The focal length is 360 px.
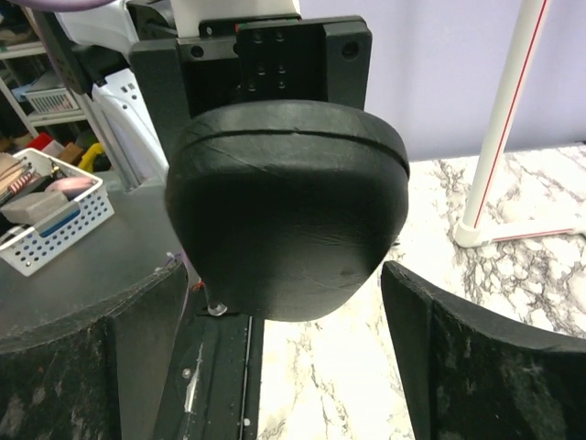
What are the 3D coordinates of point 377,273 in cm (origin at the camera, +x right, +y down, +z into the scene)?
(12.5, 7.8, 54.9)

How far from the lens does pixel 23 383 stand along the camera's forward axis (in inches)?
2.41

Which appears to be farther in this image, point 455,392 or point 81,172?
point 81,172

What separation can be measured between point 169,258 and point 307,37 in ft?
1.74

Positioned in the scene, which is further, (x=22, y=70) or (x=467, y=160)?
(x=22, y=70)

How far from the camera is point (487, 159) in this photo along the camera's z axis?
1.465ft

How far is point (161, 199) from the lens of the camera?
75.4cm

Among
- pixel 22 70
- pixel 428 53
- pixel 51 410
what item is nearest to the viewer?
pixel 51 410

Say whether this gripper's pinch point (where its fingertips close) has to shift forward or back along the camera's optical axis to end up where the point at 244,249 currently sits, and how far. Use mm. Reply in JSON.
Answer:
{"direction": "back", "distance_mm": 56}

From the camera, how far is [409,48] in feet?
2.10

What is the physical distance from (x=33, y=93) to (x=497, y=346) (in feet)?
9.16

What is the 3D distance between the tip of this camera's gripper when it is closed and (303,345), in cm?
36.1

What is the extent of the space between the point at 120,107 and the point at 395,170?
0.46 m

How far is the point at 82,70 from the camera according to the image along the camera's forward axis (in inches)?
16.94

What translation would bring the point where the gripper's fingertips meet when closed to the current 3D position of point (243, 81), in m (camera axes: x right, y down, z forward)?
(-0.020, -0.088, 0.025)

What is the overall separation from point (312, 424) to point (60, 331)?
1.293 ft

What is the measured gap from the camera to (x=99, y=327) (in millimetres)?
84

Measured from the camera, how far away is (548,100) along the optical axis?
0.71 m

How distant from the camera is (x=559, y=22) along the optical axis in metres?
0.62

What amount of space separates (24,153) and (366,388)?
880 mm

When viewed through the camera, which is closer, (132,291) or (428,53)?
(132,291)

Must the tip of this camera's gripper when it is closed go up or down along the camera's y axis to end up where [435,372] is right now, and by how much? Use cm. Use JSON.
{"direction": "down", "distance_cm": 1.8}

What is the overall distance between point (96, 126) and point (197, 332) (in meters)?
0.46

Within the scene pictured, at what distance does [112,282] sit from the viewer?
1.968 ft

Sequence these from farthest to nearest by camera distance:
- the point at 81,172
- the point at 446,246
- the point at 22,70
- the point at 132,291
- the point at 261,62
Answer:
1. the point at 22,70
2. the point at 81,172
3. the point at 446,246
4. the point at 261,62
5. the point at 132,291

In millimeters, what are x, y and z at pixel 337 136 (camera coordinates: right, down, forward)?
(8, -18, 73)

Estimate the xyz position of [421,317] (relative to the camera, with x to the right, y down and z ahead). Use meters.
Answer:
(0.035, 0.026, 0.098)
